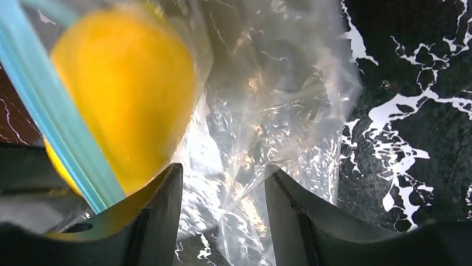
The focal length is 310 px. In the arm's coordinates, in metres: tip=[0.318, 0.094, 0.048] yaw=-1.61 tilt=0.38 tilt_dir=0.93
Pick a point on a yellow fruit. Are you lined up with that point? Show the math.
Yellow fruit: at (126, 68)
Where the gripper would land: (245, 122)
Gap right in the picture ≈ -0.040 m
Gap up in the picture ≈ 0.049 m
Picture right, in the arm's axes = (cos(yaw), sin(yaw)) = (cos(-1.61), sin(-1.61)) = (-0.039, -0.999)
Picture up, in the arm's axes = (-sin(yaw), cos(yaw)) = (0.999, -0.039)
Move = gap right × picture right + gap up × picture up = -0.040 × (-0.039, -0.999) + 0.049 × (0.999, -0.039) = (0.051, 0.038) m
Goal = tip + move = (0.318, 0.094) + (0.051, 0.038) = (0.369, 0.132) m
Length of the move = √(0.051² + 0.038²) = 0.064 m
Lined up (within 0.02 m)? 0.064 ≥ 0.02, so no
